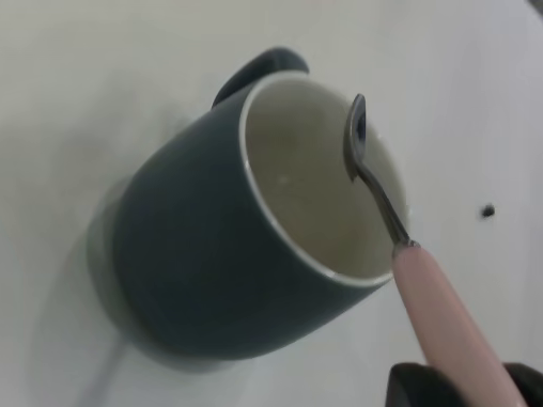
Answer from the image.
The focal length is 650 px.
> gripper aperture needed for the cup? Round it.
The width across the cup works out to 10 cm.
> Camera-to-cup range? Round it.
From where the picture was taken, the cup is about 20 cm away.
